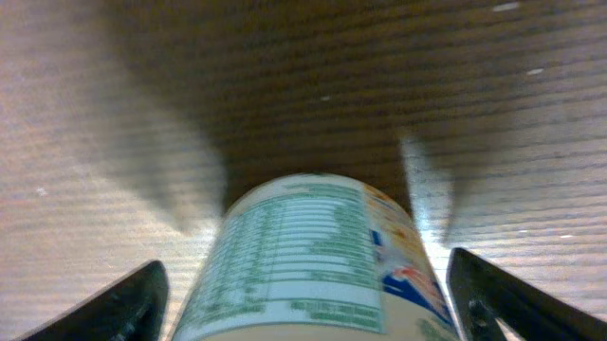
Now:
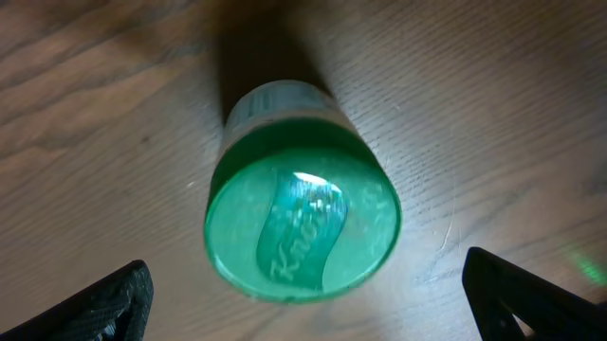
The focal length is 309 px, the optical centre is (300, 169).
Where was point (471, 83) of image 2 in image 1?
out of view
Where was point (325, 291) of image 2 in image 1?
out of view
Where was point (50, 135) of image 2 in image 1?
out of view
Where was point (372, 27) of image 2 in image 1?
out of view
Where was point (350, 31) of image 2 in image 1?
out of view
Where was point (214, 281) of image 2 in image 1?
hidden
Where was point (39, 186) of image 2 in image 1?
out of view
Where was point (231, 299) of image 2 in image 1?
hidden
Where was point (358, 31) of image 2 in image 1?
out of view
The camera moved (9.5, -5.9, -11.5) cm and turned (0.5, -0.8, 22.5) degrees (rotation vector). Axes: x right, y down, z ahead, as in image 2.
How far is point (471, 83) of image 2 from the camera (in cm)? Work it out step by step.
Same point in image 1: out of view, so can't triangulate
Depth: about 17.1 cm
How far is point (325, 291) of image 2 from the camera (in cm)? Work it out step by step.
Same point in image 1: out of view, so can't triangulate
Depth: about 11.2 cm
